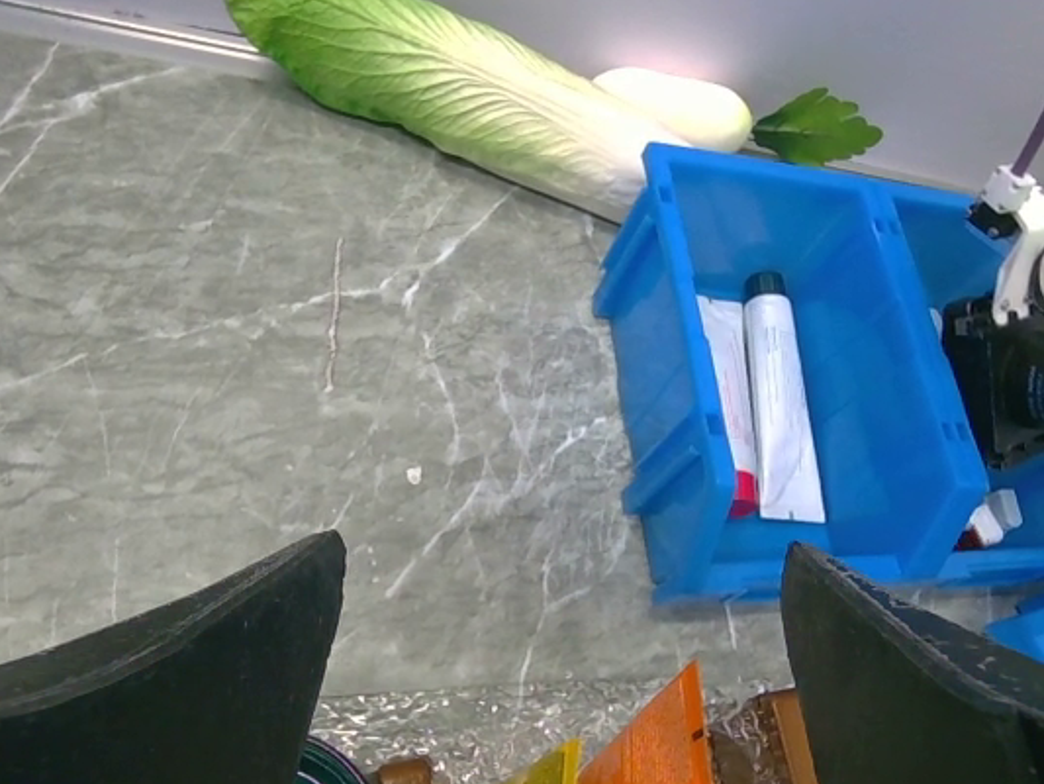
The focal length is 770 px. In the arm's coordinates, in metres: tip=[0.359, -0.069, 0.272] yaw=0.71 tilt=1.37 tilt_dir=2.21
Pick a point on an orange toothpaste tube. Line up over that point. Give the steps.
Orange toothpaste tube: pixel (653, 775)
Spot straight below the gripper: (403, 734)
Gap right in the image: about 0.071 m
Gap up in the image: about -0.026 m
Image right, in the arm's axes = (cos(yaw), sin(yaw)) = (cos(0.71), sin(0.71)) = (0.758, 0.652)
Image up, in the arm's axes = (-sin(yaw), cos(yaw)) = (-0.652, 0.758)
Move = gap right * image right + gap up * image up = 0.071 * (0.758, 0.652) + (-0.026) * (-0.652, 0.758) = (0.071, 0.027) m
New position = tip + move = (0.359, -0.069) + (0.071, 0.027) = (0.430, -0.042) m
Distance to move = sqrt(0.071^2 + 0.027^2) = 0.076 m
Already lined up (within 0.02 m)? 0.076 >= 0.02, so no
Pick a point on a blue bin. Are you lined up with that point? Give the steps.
Blue bin: pixel (870, 253)
Spot straight below the gripper: (403, 734)
Gap right in the image: about 0.227 m
Gap up in the image: about 0.273 m
Image right, in the arm's axes = (cos(yaw), sin(yaw)) = (cos(0.71), sin(0.71)) = (0.758, 0.652)
Image up, in the arm's axes = (-sin(yaw), cos(yaw)) = (-0.652, 0.758)
Move = gap right * image right + gap up * image up = 0.227 * (0.758, 0.652) + 0.273 * (-0.652, 0.758) = (-0.006, 0.355) m
New position = tip + move = (0.359, -0.069) + (-0.006, 0.355) = (0.353, 0.286) m
Distance to move = sqrt((-0.006)^2 + 0.355^2) = 0.355 m
Lined up (within 0.02 m)? 0.355 >= 0.02, so no
